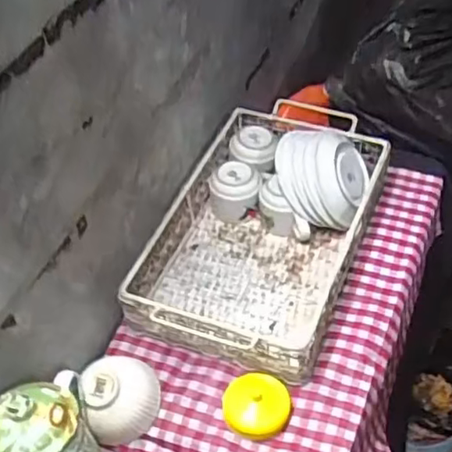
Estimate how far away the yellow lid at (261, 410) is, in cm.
74.1
